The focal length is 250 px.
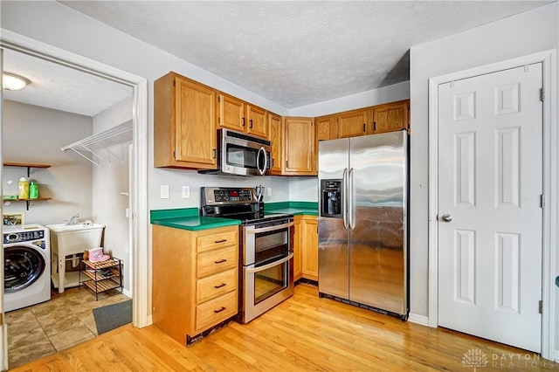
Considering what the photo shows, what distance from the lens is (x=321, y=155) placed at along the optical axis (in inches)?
108

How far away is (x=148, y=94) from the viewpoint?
225 centimetres

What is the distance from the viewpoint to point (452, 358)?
174 centimetres

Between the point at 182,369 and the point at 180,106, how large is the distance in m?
1.98

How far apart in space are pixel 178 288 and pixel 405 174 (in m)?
2.21

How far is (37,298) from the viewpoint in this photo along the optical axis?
271cm

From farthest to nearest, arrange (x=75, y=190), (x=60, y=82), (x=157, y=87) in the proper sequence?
1. (x=75, y=190)
2. (x=60, y=82)
3. (x=157, y=87)

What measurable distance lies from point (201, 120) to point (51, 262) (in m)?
2.76

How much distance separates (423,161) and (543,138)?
2.50 ft

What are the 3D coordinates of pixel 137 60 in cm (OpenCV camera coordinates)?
(-125, -111, 217)

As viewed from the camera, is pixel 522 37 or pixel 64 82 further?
pixel 64 82

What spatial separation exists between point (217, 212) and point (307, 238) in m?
1.21

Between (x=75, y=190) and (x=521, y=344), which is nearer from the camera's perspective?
(x=521, y=344)

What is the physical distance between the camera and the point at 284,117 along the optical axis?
3.45 metres

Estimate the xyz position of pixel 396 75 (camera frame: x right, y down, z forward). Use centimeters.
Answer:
(138, -130, 288)

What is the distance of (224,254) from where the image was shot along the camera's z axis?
6.93ft

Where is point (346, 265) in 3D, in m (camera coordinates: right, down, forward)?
(0.70, 0.84, 2.58)

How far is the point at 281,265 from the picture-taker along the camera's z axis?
106 inches

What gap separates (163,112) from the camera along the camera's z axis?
84.8 inches

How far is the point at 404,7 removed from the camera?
69.4 inches

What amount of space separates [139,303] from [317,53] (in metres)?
2.84

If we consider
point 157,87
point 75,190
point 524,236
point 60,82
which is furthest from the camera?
point 75,190

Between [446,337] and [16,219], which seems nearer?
[446,337]
